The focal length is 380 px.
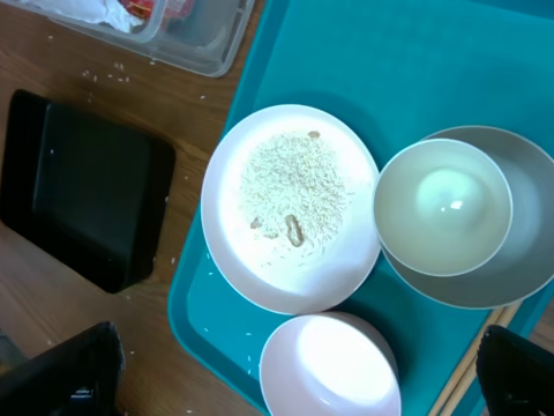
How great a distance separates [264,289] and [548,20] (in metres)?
0.311

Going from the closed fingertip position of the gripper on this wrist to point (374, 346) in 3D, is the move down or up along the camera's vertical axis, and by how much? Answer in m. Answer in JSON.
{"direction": "down", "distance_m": 0.067}

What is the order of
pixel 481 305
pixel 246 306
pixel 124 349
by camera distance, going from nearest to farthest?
pixel 481 305, pixel 246 306, pixel 124 349

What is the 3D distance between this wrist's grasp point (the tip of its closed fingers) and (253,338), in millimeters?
306

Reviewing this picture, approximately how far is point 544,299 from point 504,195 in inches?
4.32

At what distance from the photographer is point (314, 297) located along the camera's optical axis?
33.4 cm

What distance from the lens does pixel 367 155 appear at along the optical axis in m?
0.294

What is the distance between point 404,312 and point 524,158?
151 mm

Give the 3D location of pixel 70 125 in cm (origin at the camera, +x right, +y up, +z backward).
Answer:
(-27.4, 11.0, -51.2)

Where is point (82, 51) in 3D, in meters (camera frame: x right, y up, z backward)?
(-0.253, 0.204, -0.499)

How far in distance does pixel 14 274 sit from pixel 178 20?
1.558 feet

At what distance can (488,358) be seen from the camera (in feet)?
0.288

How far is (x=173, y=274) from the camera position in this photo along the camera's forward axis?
43.6cm

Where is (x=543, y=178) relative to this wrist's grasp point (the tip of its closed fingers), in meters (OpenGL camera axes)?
(0.159, 0.053, -0.125)

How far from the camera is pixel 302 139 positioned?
1.099 ft

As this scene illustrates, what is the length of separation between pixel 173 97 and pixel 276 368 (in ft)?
0.991

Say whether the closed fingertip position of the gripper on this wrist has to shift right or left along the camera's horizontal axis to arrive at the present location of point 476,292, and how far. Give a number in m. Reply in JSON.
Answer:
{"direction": "right", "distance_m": 0.125}

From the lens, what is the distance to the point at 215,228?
0.381 m

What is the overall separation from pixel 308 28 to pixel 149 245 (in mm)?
286

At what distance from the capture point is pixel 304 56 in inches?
13.36

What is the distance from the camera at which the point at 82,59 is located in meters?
0.500

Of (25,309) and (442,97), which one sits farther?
(25,309)

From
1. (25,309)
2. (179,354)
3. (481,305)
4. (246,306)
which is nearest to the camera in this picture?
(481,305)

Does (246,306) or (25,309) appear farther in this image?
(25,309)

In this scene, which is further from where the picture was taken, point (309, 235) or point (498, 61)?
point (309, 235)

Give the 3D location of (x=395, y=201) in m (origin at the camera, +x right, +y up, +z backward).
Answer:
(0.071, 0.004, -0.221)

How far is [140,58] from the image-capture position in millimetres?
447
